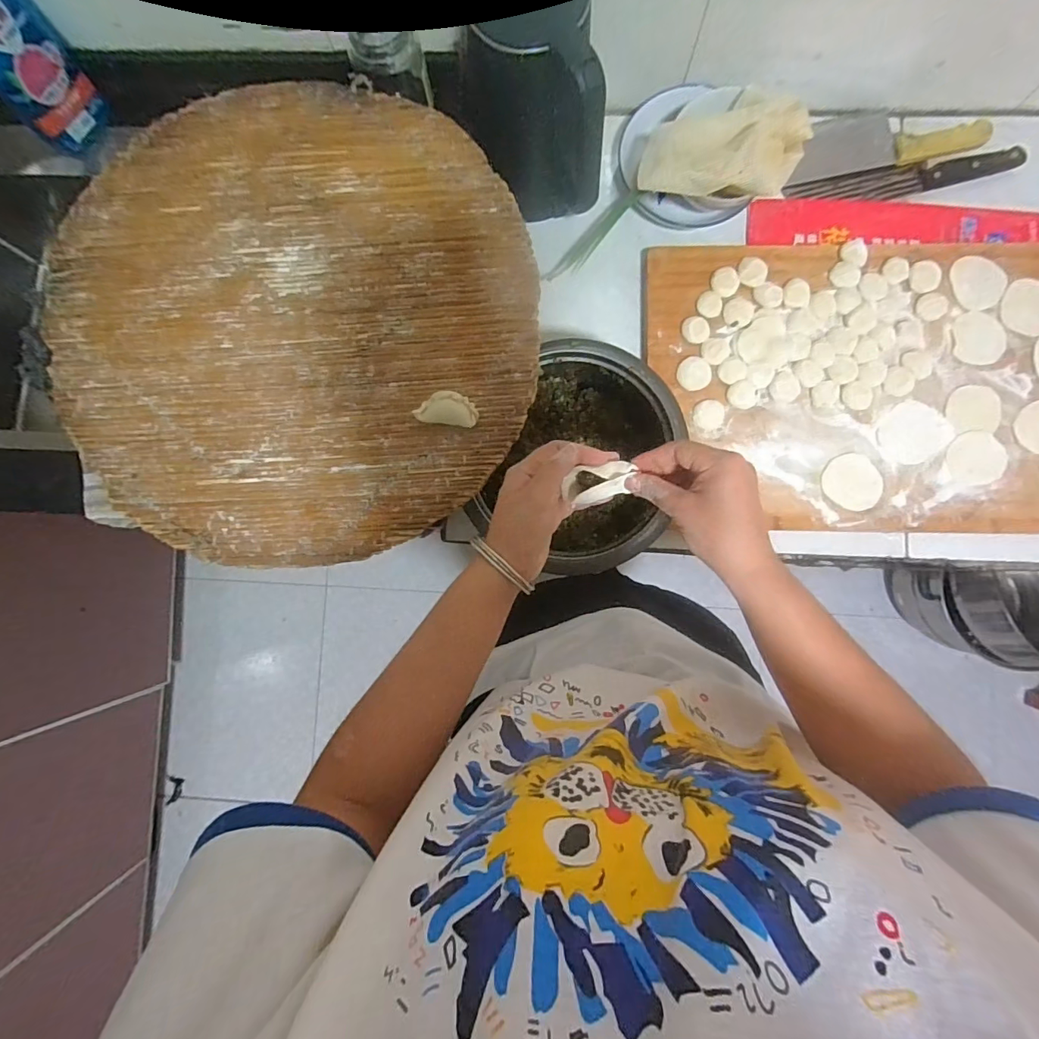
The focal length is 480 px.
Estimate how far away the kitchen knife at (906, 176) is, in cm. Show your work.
Edges: (788, 198), (1027, 159)
True size parallel to the image plane ≈ 32.1 cm
Size in pixels = √((1027 − 788)² + (198 − 159)²) = 242 px
Distance from the camera = focal length × true size ÷ size in pixels = 480 × 32.1 ÷ 242 = 63.7 cm
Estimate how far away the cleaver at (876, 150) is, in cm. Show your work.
Edges: (795, 167), (993, 127)
True size parallel to the image plane ≈ 26.9 cm
Size in pixels = √((993 − 795)² + (167 − 127)²) = 202 px
Distance from the camera = focal length × true size ÷ size in pixels = 480 × 26.9 ÷ 202 = 63.9 cm
